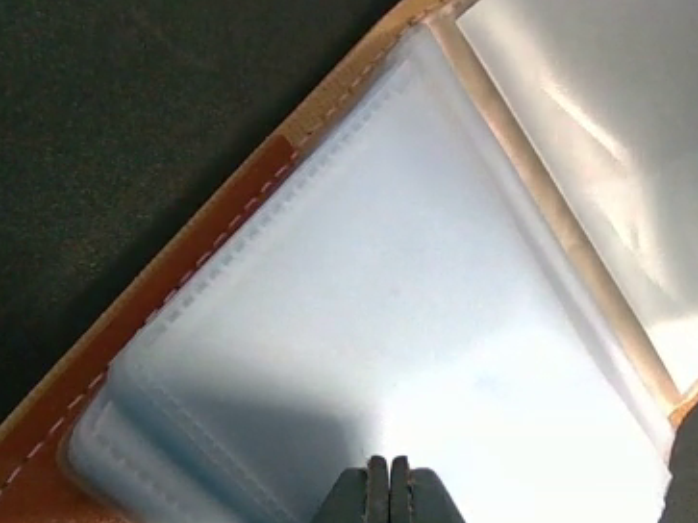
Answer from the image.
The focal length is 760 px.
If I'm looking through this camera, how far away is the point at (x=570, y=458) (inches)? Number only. 5.0
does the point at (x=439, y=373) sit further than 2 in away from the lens yes
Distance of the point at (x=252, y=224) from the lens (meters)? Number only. 0.091
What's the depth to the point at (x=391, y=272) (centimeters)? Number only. 10.3
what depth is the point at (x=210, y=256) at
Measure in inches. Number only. 3.5
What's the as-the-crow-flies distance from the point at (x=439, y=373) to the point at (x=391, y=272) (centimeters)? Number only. 1.7
